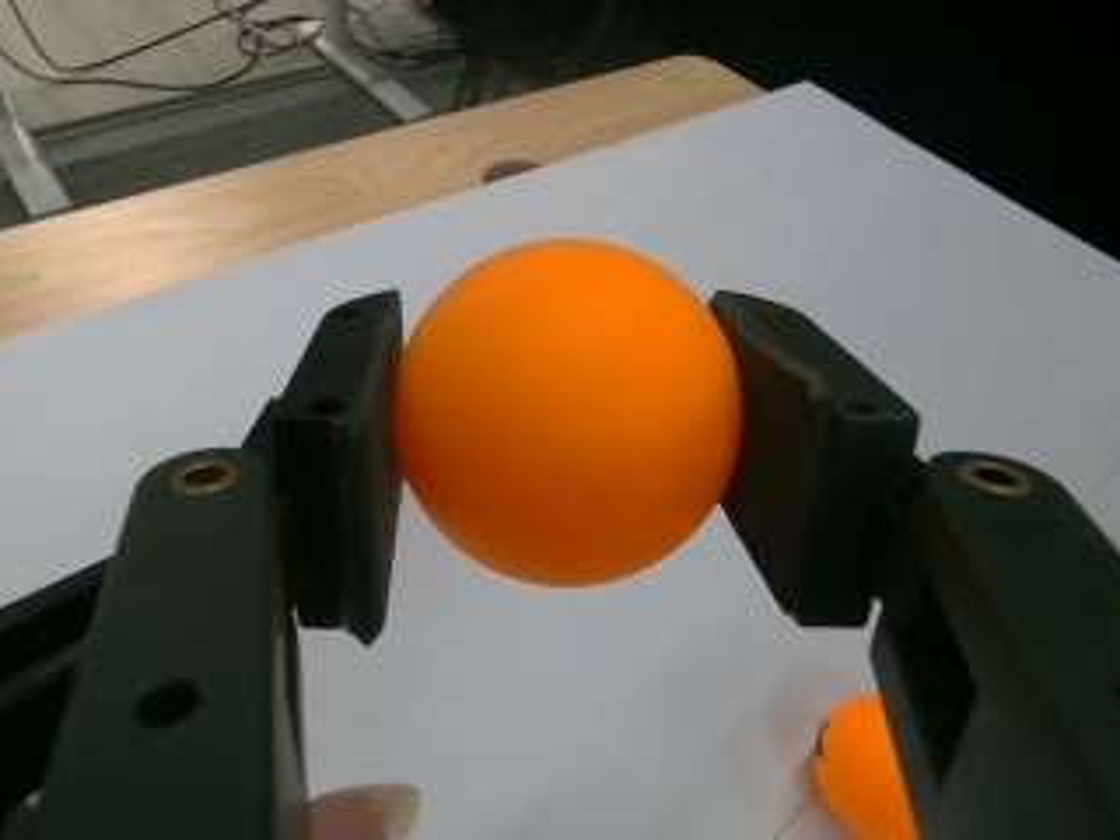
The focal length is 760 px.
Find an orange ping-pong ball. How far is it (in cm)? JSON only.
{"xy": [565, 383], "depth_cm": 9.0}
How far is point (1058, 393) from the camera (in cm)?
36.0
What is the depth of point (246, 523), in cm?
6.9
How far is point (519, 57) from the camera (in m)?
1.83
